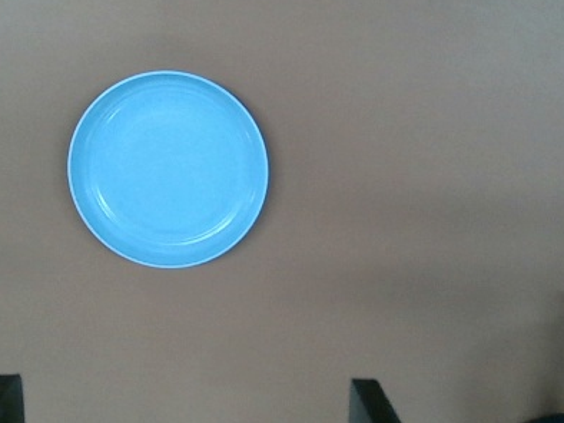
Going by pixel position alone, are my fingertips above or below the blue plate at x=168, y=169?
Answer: The fingertips appear below the blue plate at x=168, y=169 in the image.
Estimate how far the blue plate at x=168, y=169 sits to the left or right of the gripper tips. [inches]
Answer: From here, 1.8 inches to the left.
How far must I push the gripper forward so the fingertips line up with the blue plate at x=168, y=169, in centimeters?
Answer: The blue plate at x=168, y=169: 40.7 centimeters.
